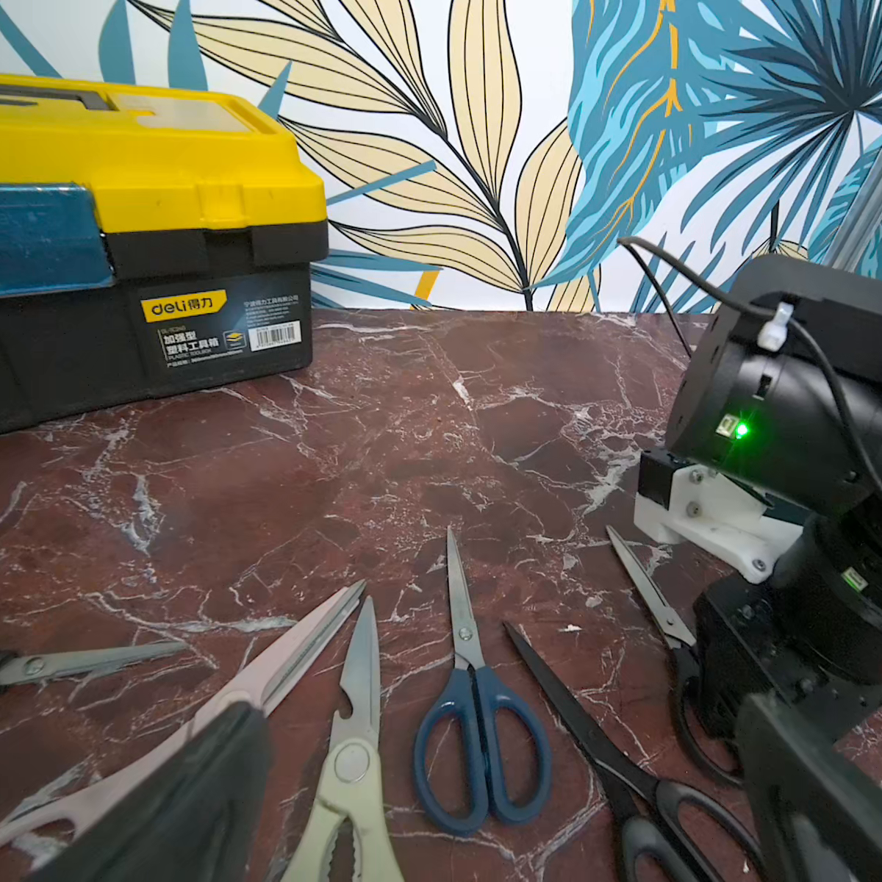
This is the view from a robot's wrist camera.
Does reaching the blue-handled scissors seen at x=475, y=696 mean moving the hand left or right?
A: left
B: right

A

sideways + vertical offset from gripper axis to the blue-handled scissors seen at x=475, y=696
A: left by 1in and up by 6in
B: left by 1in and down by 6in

B

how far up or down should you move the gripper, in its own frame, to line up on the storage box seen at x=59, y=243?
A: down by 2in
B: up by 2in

B

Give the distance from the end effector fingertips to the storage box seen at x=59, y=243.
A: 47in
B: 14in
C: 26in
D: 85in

B

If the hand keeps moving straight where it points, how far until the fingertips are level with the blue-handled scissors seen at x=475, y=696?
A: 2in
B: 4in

B

